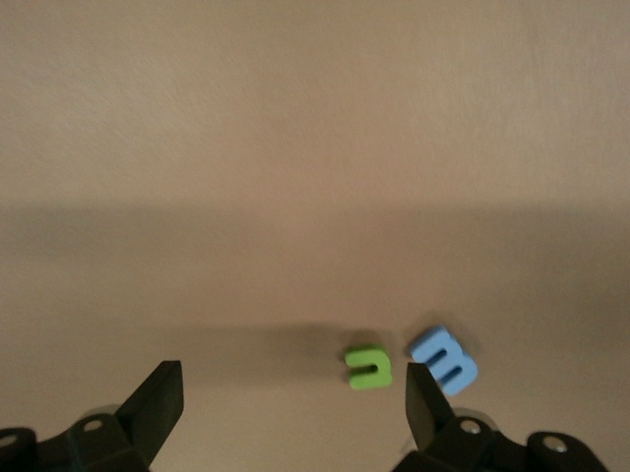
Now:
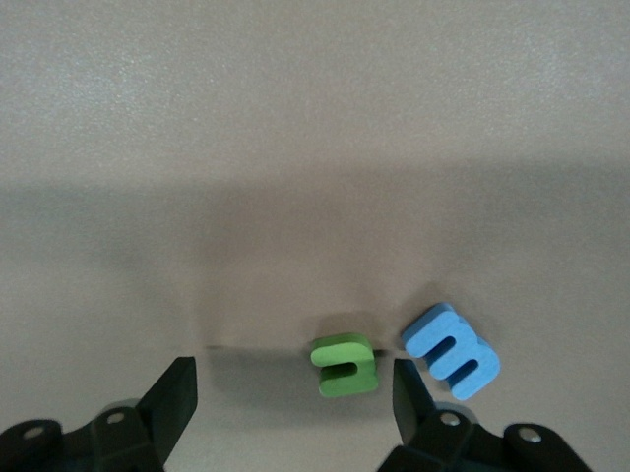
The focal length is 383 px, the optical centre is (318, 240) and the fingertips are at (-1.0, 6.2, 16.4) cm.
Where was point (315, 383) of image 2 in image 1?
[346, 377]
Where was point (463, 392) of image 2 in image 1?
[451, 389]
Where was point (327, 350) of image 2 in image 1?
[357, 355]
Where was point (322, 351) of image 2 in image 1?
[353, 355]
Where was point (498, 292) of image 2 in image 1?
[478, 319]
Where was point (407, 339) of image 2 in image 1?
[412, 349]
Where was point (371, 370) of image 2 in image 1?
[388, 370]
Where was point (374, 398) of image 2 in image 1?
[387, 392]
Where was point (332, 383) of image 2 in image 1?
[358, 379]
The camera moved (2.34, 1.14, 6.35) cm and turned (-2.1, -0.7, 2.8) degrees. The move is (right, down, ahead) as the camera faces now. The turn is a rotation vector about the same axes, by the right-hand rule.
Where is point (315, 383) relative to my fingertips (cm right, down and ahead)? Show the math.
Match in image 1: (346, 377)
Lens distortion: small
Corrected for the turn = (346, 377) rotated by (2.1, 0.7, -2.8) degrees = (357, 360)
Shift in x = 357 - 315 = 42 px
Pixels from centre = 357 - 318 = 39 px
Depth = (focal length * move right - pixels from centre * move ahead) / shift = (383 * 2.34 - 39 * 6.35) / 42 = (896.22 - 247.65) / 42 = 648.57 / 42 = 15.4 cm
Right of the camera = (x - centre x) * depth / focal length = (315 - 318) * 15.4 / 383 = -0.1 cm
Down from the camera = (y - centre y) * depth / focal length = (383 - 240) * 15.4 / 383 = 5.7 cm
Offset = (right, down, depth) - fingertips = (-0.1, 5.7, 15.4) - (-1.0, 6.2, 16.4) = (0.9, -0.5, -1.0) cm
Between the fingers? yes
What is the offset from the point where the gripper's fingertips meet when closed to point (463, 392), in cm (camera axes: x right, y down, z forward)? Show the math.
Match in image 1: (451, 389)
Lens distortion: small
Corrected for the turn = (451, 389) rotated by (2.1, 0.7, -2.8) degrees = (461, 367)
Shift in y = 367 - 392 = -25 px
Pixels from centre = 367 - 240 = 127 px
Depth = (focal length * move down - pixels from centre * move ahead) / shift = (383 * 1.14 - 127 * 6.35) / (-25) = (436.62 - 806.45) / (-25) = -369.83 / (-25) = 14.8 cm
Right of the camera: about 5.7 cm
Down from the camera: about 6.0 cm
Offset = (right, down, depth) - fingertips = (5.7, 6.0, 14.8) - (-1.0, 6.2, 16.4) = (6.7, -0.2, -1.6) cm
Between the fingers? no
